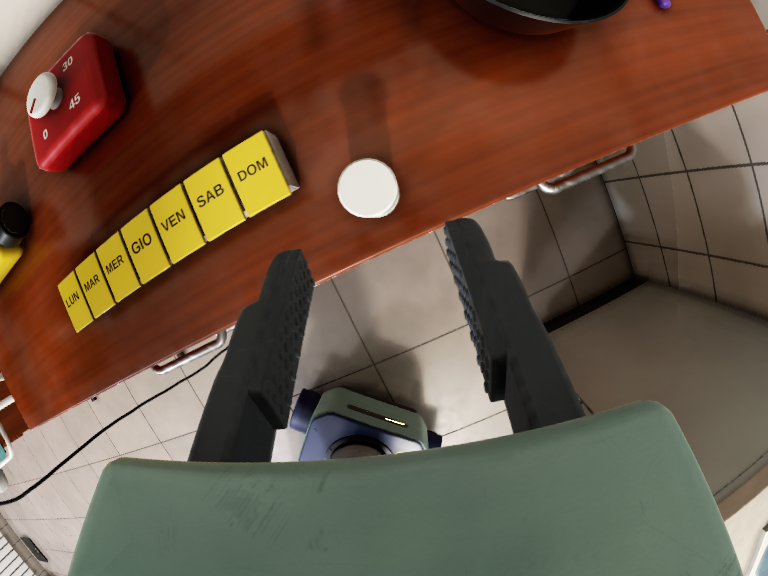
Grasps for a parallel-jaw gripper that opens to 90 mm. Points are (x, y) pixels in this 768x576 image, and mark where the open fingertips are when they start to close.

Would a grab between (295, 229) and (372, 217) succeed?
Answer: No

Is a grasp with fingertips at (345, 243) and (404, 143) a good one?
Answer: Yes

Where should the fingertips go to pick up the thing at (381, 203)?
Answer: [[344, 228], [402, 156]]

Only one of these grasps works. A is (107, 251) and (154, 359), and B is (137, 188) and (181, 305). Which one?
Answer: B

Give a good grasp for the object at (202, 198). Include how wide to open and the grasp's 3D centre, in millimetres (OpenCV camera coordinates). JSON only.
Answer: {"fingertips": [[143, 201], [179, 286]], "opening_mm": 64, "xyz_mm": [-150, -30, 219]}

